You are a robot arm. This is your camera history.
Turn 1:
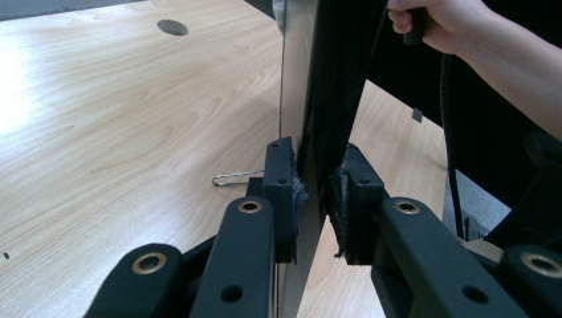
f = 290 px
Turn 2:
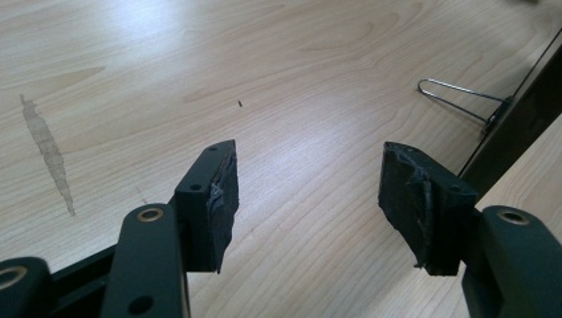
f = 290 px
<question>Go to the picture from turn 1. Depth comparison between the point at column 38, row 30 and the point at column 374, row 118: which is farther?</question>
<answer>point at column 374, row 118</answer>
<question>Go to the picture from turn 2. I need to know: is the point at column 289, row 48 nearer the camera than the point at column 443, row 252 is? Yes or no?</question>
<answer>No</answer>
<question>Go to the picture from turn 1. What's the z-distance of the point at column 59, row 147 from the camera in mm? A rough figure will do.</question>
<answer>270</answer>
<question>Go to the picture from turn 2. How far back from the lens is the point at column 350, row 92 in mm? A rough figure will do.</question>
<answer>249</answer>
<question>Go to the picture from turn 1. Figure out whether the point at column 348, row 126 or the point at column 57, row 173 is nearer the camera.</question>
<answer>point at column 348, row 126</answer>
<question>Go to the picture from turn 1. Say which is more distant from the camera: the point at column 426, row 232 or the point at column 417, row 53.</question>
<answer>point at column 417, row 53</answer>
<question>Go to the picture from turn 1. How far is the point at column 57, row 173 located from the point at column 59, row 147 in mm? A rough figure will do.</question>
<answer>32</answer>
